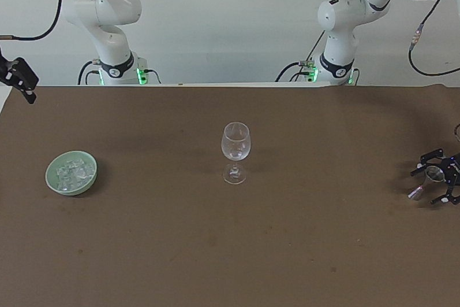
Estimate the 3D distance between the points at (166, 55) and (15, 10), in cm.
71.6
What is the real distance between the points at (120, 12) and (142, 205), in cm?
59.6
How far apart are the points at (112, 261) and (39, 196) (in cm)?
29.8
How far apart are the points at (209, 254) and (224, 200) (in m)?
0.156
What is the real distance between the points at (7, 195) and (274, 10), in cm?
136.2
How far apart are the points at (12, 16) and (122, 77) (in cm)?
80.9
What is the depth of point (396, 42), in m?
1.881
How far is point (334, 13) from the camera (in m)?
1.100
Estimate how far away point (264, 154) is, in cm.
108.0
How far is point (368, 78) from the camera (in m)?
2.082
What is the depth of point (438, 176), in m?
0.924
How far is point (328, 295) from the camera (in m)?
0.844
